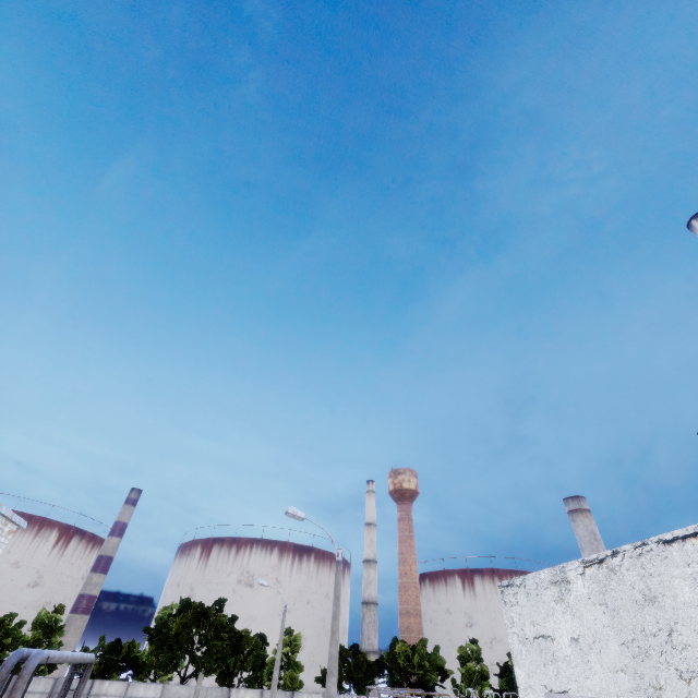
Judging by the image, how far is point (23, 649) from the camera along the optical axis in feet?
64.7

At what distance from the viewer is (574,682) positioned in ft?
30.1

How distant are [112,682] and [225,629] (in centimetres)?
937

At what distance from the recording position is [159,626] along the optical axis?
33312 mm

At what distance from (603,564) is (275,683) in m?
25.2

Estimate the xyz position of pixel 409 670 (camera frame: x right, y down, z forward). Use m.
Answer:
(6.70, 35.58, 38.66)

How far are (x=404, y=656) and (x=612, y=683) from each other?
40.6 meters

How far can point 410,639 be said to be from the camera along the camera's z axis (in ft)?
211

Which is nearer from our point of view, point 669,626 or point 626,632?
point 669,626

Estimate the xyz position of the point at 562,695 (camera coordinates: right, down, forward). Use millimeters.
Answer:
(5785, 9395, 9469)

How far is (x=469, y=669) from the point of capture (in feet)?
129

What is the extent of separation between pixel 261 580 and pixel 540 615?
2296 centimetres

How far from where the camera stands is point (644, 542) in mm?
8266

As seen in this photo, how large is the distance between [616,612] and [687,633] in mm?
1592

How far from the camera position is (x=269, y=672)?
36094mm

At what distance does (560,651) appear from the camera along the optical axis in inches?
384

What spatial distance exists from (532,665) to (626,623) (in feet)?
12.9

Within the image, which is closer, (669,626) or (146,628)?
(669,626)

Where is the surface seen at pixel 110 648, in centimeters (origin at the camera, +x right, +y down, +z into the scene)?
(-2281, 2866, 3341)

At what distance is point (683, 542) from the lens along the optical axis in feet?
24.7

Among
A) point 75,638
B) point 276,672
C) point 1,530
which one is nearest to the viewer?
point 1,530

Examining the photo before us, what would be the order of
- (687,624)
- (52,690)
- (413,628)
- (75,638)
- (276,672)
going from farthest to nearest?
(75,638) > (413,628) > (52,690) > (276,672) > (687,624)
